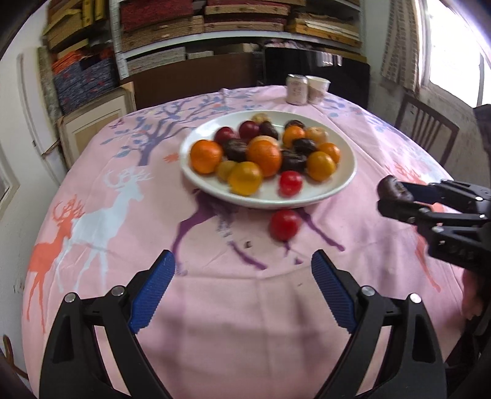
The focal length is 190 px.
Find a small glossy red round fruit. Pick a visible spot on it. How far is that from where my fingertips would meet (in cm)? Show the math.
Where the fingertips would meet: at (242, 251), depth ≈ 13.1 cm
Small glossy red round fruit: at (285, 224), depth ≈ 17.3 cm
Forward = object depth - fingertip depth = 17.3 - 13.1 = 4.2 cm
Right of the fingertips ≈ 4.0 cm
Down from the fingertips ≈ -1.4 cm
Straight-line distance = √(forward² + right² + down²) = √(4.2² + 4.0² + (-1.4)²) = 6.0 cm
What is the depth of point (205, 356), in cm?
10.8
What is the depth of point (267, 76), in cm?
102.3
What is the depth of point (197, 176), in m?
0.239
